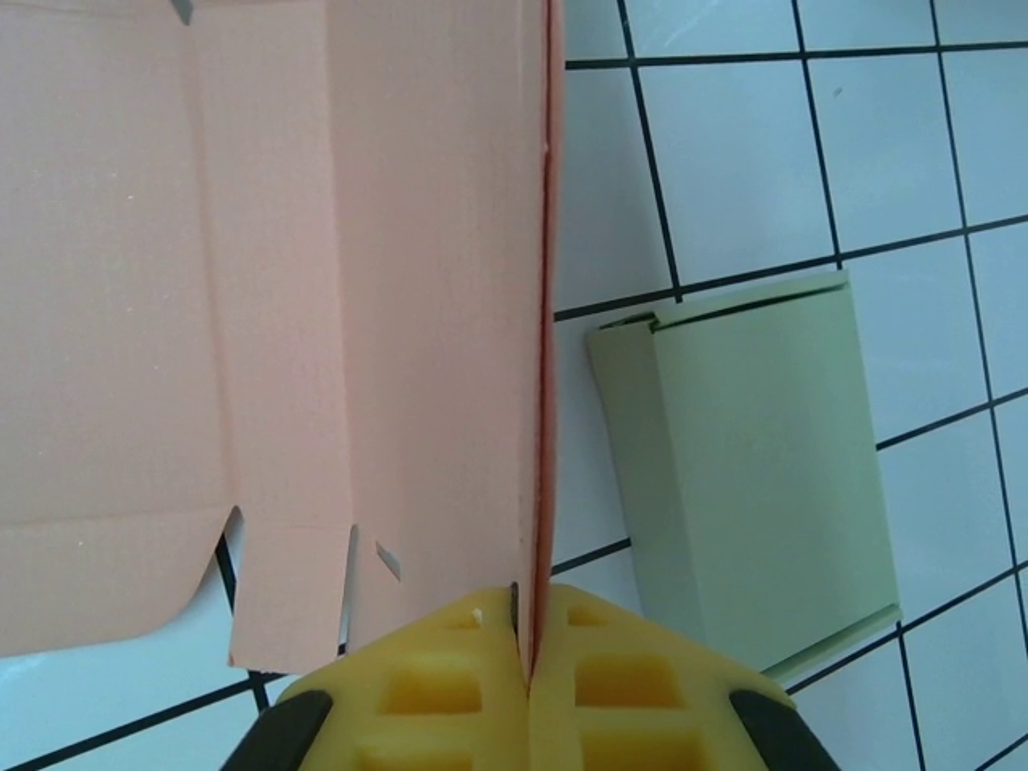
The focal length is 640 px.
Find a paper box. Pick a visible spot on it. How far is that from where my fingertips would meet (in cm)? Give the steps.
Where the fingertips would meet: at (527, 626), depth ≈ 9.3 cm
Paper box: at (736, 408), depth ≈ 24.0 cm
Forward = object depth - fingertip depth = 24.0 - 9.3 = 14.7 cm
Right of the fingertips ≈ 8.2 cm
Down from the fingertips ≈ -2.8 cm
Straight-line distance = √(forward² + right² + down²) = √(14.7² + 8.2² + (-2.8)²) = 17.1 cm
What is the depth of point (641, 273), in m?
0.272
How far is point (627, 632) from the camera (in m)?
0.075
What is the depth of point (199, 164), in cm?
19.4
